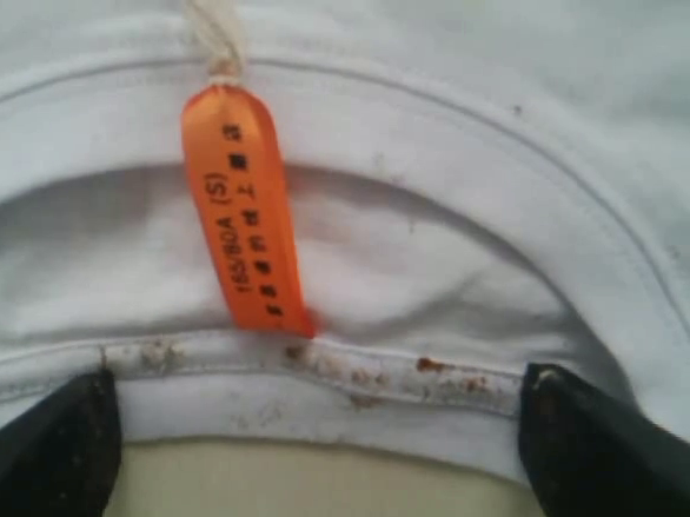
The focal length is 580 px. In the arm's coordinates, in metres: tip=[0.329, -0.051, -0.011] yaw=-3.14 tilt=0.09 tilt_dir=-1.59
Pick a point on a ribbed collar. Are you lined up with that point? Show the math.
Ribbed collar: at (326, 406)
Going straight down, the gripper lands at: (319, 404)
Gap right in the picture ≈ 0.001 m
Gap up in the picture ≈ -0.001 m
Picture right, in the arm's axes = (cos(yaw), sin(yaw)) = (cos(-3.14), sin(-3.14)) = (-1.000, -0.002)
Picture up, in the arm's axes = (-sin(yaw), cos(yaw)) = (0.002, -1.000)
Move = gap right · picture right + gap up · picture up = 0.001 · (-1.000, -0.002) + (-0.001) · (0.002, -1.000) = (-0.001, 0.001) m
Target = tip + move = (0.329, -0.051) + (-0.001, 0.001) = (0.328, -0.050) m
Distance to move = √((-0.001)² + 0.001²) = 0.001 m
Lined up (within 0.02 m)? 0.001 < 0.02, so yes
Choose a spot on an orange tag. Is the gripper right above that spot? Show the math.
Orange tag: at (244, 211)
Going straight down, the gripper lands at: (319, 404)
Gap right in the picture ≈ -0.013 m
Gap up in the picture ≈ 0.044 m
Picture right, in the arm's axes = (cos(yaw), sin(yaw)) = (cos(-3.14), sin(-3.14)) = (-1.000, -0.002)
Picture up, in the arm's axes = (-sin(yaw), cos(yaw)) = (0.002, -1.000)
Move = gap right · picture right + gap up · picture up = -0.013 · (-1.000, -0.002) + 0.044 · (0.002, -1.000) = (0.013, -0.044) m
Target = tip + move = (0.329, -0.051) + (0.013, -0.044) = (0.342, -0.095) m
Distance to move = √(0.013² + (-0.044)²) = 0.046 m
Lined up (within 0.02 m)? 0.046 ≥ 0.02, so no
